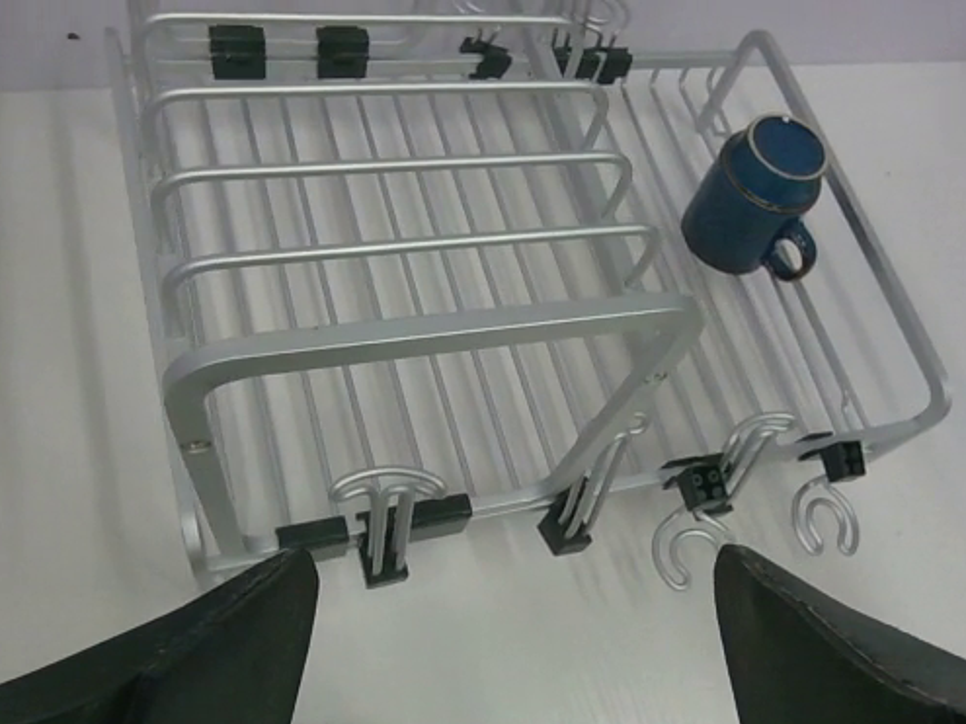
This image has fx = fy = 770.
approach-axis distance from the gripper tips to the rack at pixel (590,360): 29.4 centimeters
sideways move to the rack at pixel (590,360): 5.0 centimeters to the right
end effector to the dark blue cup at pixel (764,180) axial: 32.0 centimeters
